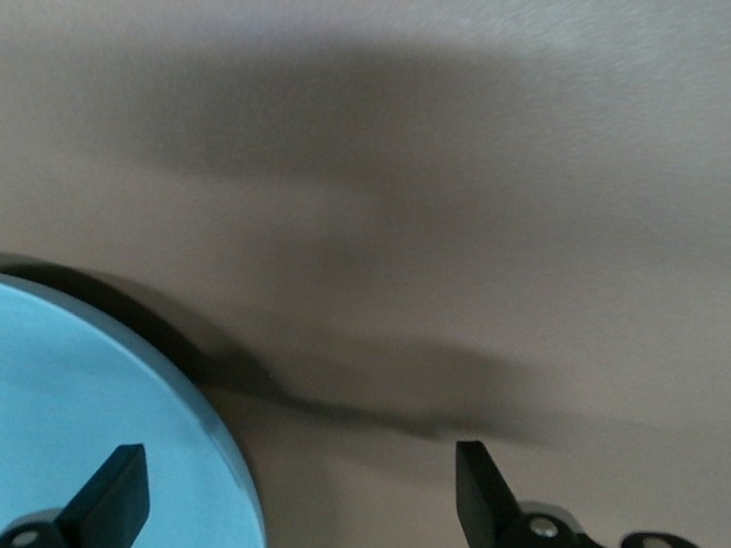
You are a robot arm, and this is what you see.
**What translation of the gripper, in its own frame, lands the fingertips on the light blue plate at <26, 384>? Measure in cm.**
left 10.7 cm, up 0.8 cm, forward 3.5 cm

